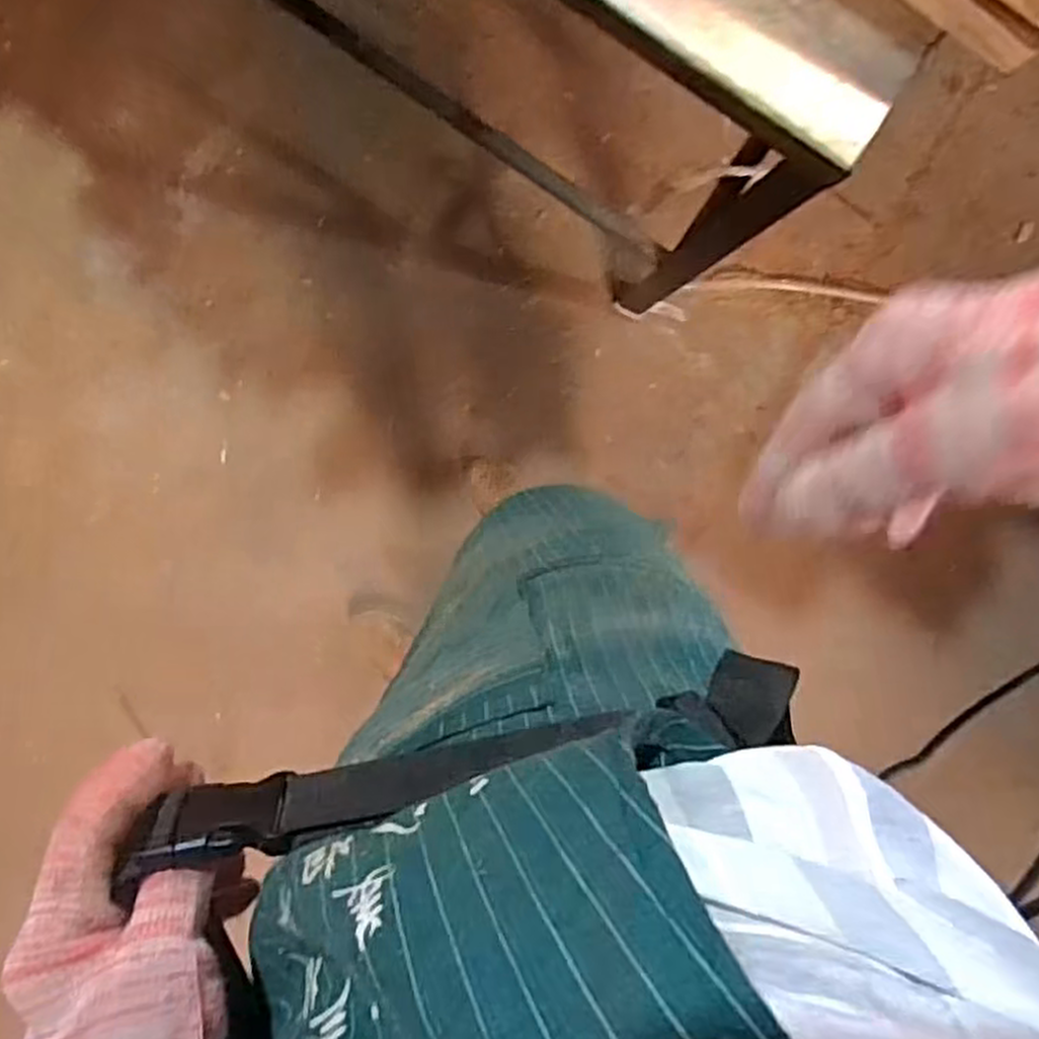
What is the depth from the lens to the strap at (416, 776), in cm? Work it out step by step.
Edges: (117, 854), (795, 690)
True span parallel to the image plane ≈ 27.9 cm
Apparent span = √((795 − 117)² + (854 − 690)²) = 698 px
Focal length ≈ 800 px
Distance = focal length × true span / apparent span = 800 × 27.9 / 698 = 32.0 cm
